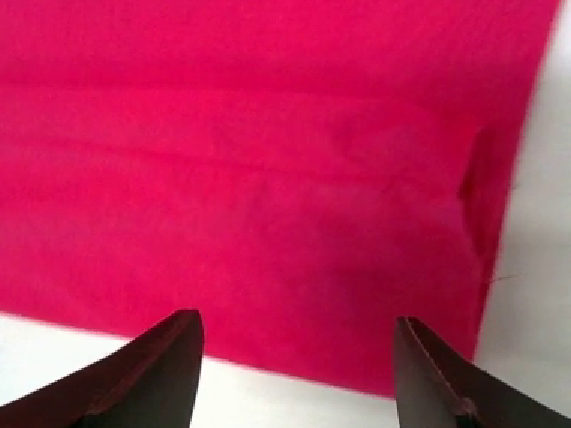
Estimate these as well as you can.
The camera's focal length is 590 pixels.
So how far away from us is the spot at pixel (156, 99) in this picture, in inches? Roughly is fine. Around 8 inches.
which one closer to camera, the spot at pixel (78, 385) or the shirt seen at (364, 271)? Should be the spot at pixel (78, 385).
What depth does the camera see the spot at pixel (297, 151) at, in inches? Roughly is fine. It's about 8 inches away.
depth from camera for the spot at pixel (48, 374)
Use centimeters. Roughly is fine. 29 centimeters or so.
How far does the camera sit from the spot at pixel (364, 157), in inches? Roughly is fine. The spot at pixel (364, 157) sits about 7 inches away.
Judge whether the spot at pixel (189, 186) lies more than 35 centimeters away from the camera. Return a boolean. False
